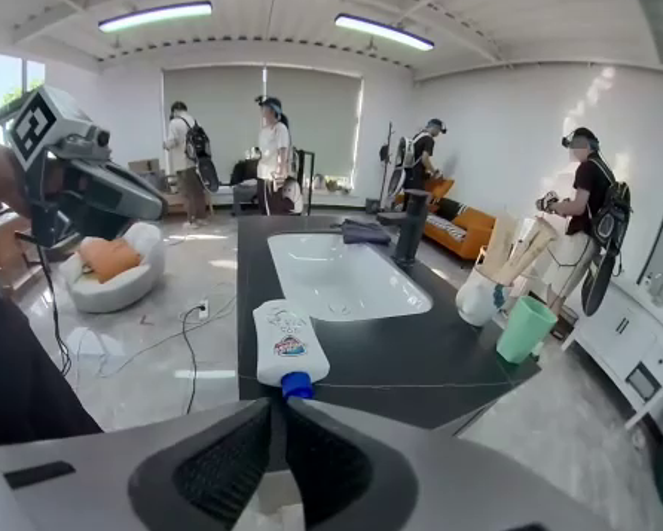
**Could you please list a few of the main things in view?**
Sink, bottle, green cup, wooden utensils, people, sofa, round chair

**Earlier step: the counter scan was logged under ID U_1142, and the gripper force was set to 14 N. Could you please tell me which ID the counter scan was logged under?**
The counter scan was logged under ID U_1142.

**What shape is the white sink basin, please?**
Rectangular with rounded corners

**Looking at this photo, what's the depth of the point at (296,385)? Answer in feet.**
0.6

**How far off is the surface at (314,348) from whoever took this picture? Answer in feet.**
0.7

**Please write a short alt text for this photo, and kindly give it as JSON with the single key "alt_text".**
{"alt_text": "A gripper in front of a dark counter with a white sink, while people wearing headgear and backpacks stand around a bright room."}

